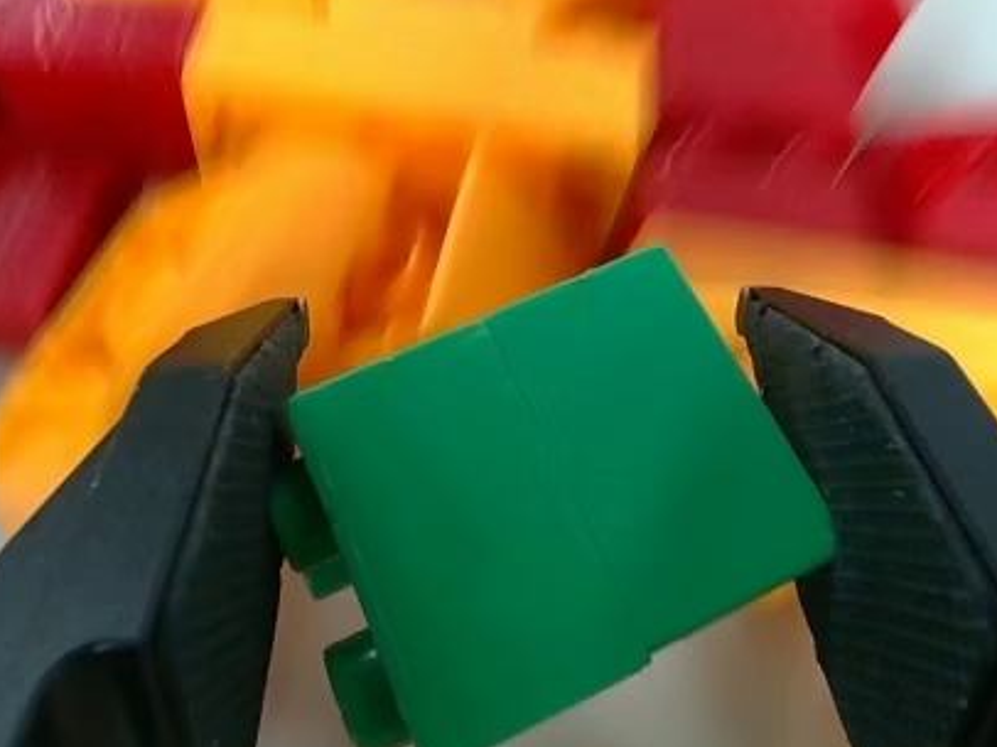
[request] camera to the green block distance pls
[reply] 79 millimetres.
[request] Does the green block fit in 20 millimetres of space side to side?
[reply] No.
